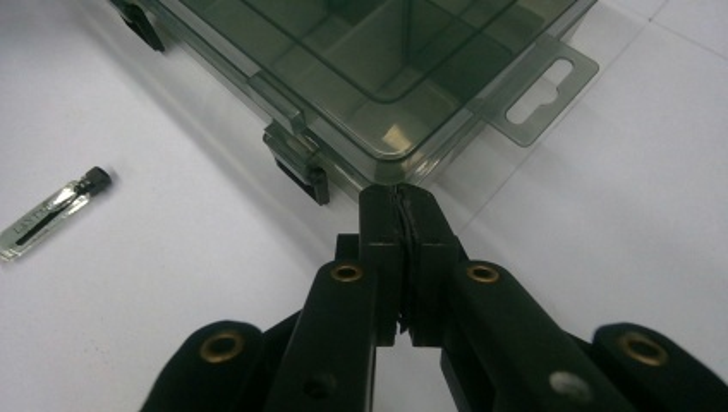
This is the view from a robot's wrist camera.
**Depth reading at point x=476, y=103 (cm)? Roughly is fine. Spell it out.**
Eleven centimetres

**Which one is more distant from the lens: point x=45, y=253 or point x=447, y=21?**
Point x=45, y=253

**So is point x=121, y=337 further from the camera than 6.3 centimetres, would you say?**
Yes

